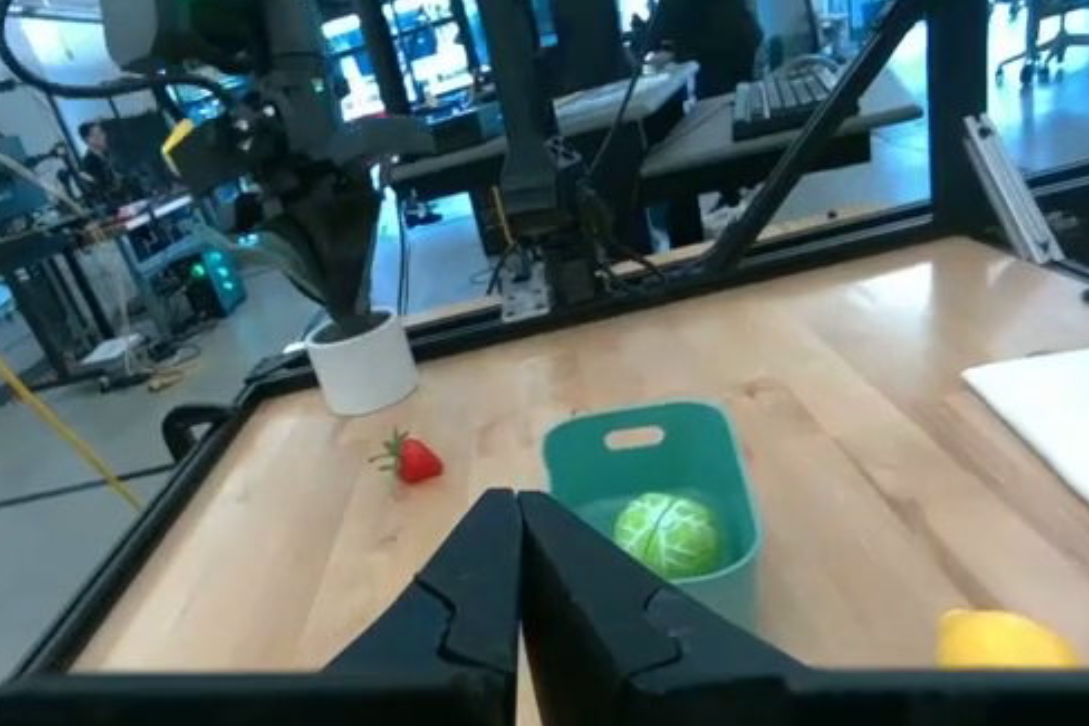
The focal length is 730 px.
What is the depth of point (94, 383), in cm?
447.2
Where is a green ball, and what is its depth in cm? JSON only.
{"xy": [666, 526], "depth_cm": 34.7}
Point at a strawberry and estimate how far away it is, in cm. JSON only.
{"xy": [409, 459], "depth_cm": 53.4}
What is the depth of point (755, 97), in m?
1.118
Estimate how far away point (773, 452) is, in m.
0.449
